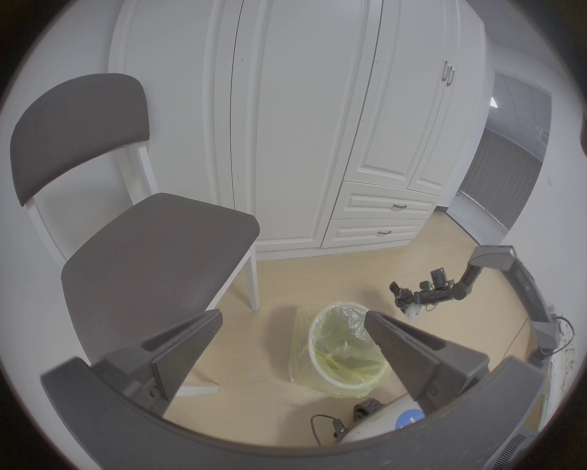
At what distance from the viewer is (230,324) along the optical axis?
0.538 metres

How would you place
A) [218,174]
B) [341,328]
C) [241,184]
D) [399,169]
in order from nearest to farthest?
[341,328] → [218,174] → [241,184] → [399,169]

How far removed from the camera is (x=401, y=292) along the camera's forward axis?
570 millimetres

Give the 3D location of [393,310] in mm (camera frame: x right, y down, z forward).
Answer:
(494, 368, 654)

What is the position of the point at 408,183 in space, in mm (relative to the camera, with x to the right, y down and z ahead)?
(570, -258, 653)

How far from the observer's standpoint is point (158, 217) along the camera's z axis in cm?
28.9

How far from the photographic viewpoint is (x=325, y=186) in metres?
0.576

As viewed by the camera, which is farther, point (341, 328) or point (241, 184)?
point (241, 184)

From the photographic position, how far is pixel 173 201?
0.346 meters

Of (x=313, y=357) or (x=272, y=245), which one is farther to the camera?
(x=272, y=245)

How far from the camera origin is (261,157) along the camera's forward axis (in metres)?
0.455

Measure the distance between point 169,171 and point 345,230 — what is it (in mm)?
769

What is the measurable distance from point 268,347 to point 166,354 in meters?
0.582

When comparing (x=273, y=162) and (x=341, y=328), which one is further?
(x=273, y=162)

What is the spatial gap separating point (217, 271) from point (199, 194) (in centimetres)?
38.0

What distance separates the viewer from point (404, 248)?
104.4 centimetres

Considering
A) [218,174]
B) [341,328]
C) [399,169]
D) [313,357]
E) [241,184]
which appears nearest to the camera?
[313,357]

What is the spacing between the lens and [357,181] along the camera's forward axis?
59.0cm

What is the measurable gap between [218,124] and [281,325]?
709 mm

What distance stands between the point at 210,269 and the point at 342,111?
1.800 feet

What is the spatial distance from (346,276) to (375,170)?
1.743 feet

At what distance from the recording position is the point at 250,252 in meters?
0.372

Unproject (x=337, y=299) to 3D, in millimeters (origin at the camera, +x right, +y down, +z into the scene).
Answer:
(208, 297, 692)
